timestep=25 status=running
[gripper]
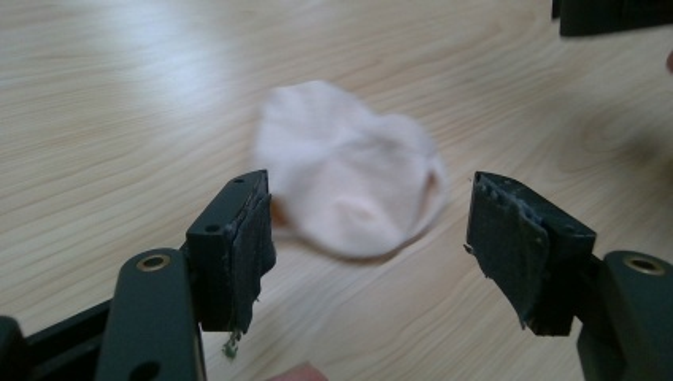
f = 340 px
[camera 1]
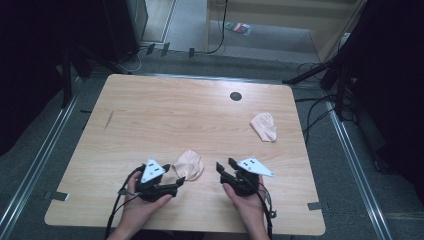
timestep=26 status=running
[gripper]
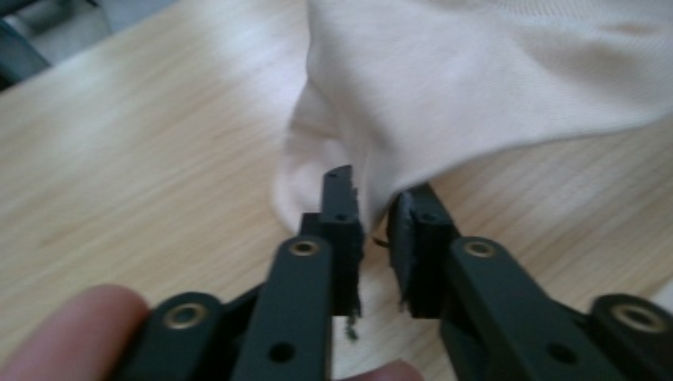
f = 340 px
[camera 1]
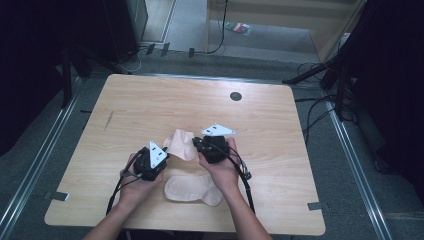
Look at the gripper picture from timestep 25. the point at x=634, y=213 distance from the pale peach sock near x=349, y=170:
6 in.
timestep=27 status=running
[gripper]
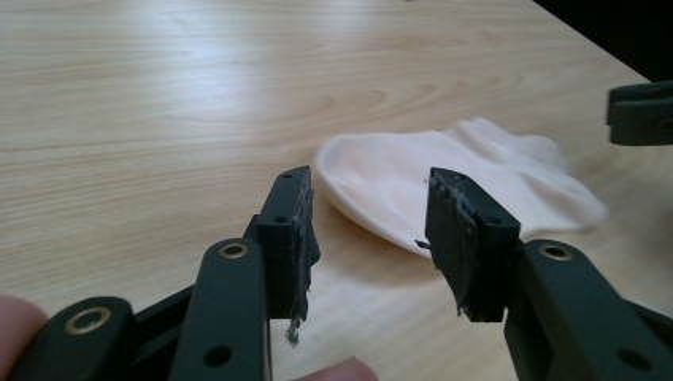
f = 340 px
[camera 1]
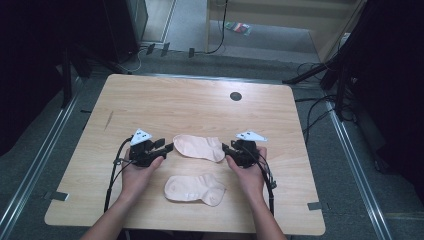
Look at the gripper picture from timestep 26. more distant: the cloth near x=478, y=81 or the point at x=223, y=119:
The point at x=223, y=119.
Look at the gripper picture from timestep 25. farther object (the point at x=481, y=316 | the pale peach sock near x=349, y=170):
The pale peach sock near x=349, y=170.
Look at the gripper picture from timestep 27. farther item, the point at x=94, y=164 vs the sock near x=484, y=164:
The sock near x=484, y=164.
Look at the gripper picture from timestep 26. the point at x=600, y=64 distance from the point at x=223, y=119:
8 in.
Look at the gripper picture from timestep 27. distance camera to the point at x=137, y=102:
7 in.
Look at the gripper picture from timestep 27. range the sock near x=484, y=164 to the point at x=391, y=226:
4 in.
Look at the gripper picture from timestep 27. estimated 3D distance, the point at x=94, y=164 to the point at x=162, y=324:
4 in.
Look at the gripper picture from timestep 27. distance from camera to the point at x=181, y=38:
9 in.
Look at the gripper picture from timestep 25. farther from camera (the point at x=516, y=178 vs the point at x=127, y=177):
The point at x=516, y=178.
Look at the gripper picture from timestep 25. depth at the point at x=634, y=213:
7 in.
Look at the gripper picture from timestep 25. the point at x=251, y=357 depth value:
5 in.
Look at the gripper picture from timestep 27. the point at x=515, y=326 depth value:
3 in.
